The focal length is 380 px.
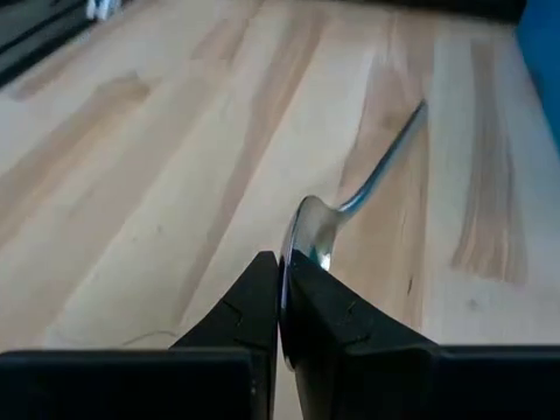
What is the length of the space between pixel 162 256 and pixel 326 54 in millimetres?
208

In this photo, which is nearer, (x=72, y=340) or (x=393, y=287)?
(x=72, y=340)

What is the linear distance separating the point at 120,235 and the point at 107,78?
143mm

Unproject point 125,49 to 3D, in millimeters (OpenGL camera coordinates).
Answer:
(-120, 125, -284)

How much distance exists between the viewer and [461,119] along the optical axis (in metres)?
0.242

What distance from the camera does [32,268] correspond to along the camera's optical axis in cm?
15.3

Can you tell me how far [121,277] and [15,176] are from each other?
0.092 metres

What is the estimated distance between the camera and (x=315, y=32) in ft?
1.041

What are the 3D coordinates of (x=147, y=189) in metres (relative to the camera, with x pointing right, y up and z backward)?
(-0.067, 0.010, -0.188)

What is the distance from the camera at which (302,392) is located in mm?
85

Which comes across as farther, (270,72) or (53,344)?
(270,72)

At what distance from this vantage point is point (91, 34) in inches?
11.76

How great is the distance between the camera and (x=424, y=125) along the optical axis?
235 mm

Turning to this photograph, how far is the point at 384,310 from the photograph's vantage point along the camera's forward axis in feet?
0.500

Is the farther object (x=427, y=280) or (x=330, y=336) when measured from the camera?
(x=427, y=280)

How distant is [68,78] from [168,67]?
0.230 feet

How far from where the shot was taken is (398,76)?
0.898 ft
